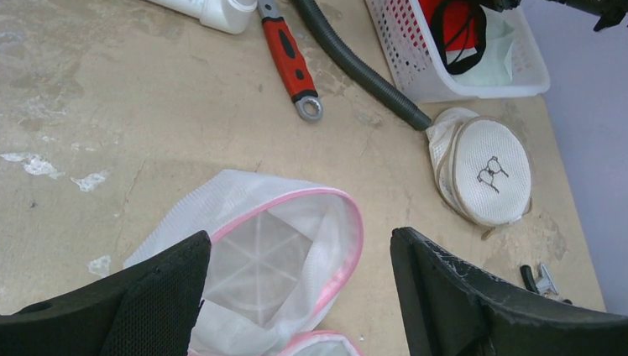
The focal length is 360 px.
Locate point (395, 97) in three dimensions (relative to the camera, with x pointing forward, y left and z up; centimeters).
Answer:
(47.5, -10.9, 10.6)

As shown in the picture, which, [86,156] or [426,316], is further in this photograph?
[86,156]

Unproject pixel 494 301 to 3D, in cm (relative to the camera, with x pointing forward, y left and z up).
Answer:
(7.6, -3.9, -2.7)

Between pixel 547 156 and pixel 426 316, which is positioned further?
pixel 547 156

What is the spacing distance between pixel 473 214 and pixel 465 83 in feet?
0.614

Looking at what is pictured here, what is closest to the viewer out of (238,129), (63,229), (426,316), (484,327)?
(484,327)

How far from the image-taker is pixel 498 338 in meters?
0.071

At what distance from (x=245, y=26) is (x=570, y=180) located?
68.3 centimetres

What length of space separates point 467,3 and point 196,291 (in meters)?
0.511

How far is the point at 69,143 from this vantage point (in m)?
0.298

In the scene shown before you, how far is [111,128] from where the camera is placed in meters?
0.317

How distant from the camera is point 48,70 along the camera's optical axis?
307 mm

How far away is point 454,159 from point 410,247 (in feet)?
1.247

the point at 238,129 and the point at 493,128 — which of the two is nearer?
the point at 238,129

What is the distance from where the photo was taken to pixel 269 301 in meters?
0.335

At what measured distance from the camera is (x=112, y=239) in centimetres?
29.3

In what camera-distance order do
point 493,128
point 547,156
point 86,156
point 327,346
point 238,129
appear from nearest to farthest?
1. point 86,156
2. point 327,346
3. point 238,129
4. point 493,128
5. point 547,156

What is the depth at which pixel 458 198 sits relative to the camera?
0.476 metres

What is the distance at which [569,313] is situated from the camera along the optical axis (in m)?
0.067

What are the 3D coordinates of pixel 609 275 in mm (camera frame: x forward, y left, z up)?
(633, -537, -178)

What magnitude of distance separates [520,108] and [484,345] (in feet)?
2.358

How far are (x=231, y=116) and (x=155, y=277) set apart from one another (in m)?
0.292

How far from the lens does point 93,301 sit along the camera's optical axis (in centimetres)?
7.9
